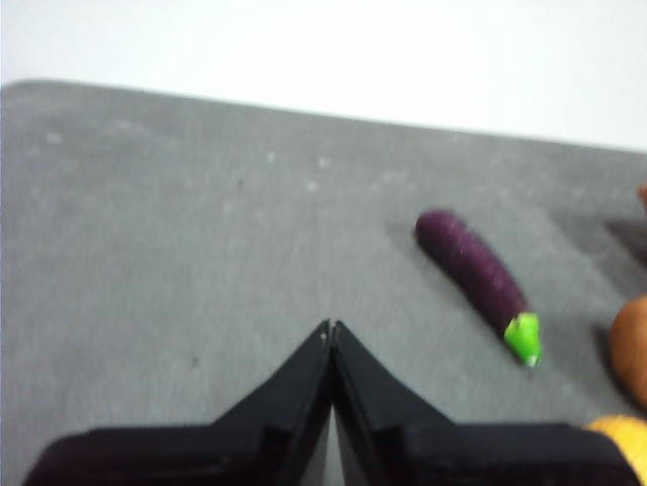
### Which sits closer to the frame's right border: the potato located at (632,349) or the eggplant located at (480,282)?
the potato

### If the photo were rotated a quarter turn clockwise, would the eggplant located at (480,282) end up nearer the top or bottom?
bottom

